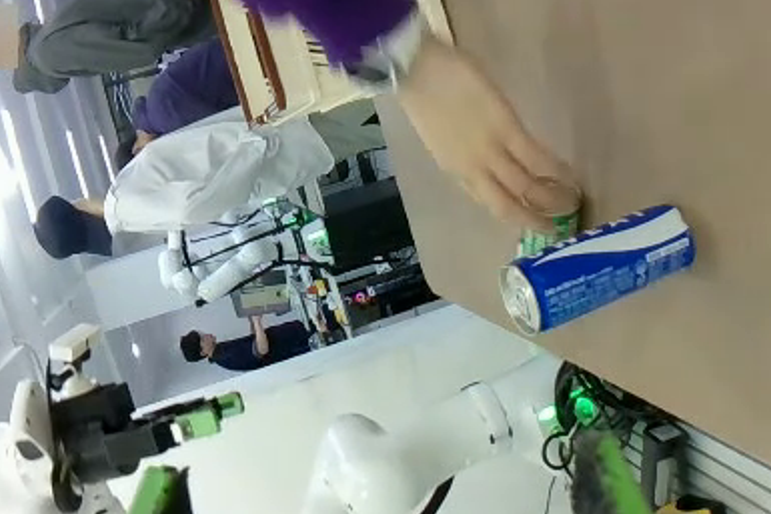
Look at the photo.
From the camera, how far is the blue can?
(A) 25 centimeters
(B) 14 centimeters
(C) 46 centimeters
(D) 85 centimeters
C

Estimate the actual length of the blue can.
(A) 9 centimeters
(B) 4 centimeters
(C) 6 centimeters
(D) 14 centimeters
D

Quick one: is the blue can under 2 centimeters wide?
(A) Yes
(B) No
B

